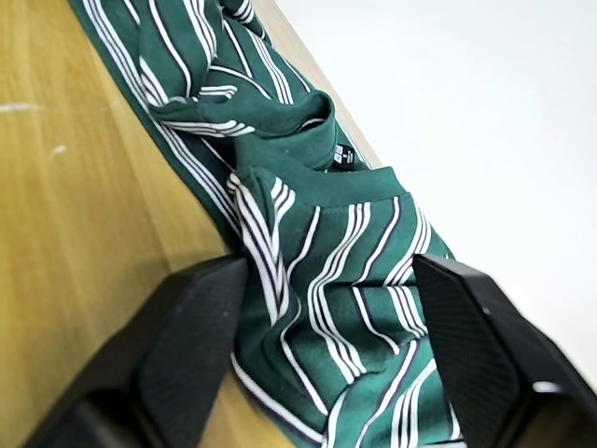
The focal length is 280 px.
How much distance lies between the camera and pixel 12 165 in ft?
0.27

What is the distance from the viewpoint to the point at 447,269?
76 mm

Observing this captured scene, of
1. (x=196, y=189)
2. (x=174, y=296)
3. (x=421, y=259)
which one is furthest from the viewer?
(x=196, y=189)

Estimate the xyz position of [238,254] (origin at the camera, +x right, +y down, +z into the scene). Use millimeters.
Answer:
(-20, 5, 89)

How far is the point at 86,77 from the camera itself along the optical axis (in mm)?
115

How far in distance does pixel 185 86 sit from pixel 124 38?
32 mm

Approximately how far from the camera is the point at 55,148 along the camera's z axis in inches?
3.67

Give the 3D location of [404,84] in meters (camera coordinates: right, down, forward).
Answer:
(0.210, -0.319, 0.586)

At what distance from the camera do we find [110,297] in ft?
0.28

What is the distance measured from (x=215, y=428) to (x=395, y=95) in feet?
2.18

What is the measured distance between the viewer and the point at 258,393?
0.10 metres

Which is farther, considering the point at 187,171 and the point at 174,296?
the point at 187,171

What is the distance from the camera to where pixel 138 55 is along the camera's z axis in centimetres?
13.1

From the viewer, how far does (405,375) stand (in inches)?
5.01

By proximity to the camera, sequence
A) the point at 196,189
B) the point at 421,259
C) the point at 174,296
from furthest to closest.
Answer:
the point at 196,189
the point at 421,259
the point at 174,296

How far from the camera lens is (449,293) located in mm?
74

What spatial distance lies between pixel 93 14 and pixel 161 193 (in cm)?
9.6

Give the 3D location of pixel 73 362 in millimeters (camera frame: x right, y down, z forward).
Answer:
(-58, 31, 71)

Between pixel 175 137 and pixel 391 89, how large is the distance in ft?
1.95

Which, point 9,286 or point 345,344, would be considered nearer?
point 9,286

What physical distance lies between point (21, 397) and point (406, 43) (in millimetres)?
710

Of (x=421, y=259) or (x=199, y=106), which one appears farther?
(x=199, y=106)

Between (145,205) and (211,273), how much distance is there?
0.05 m
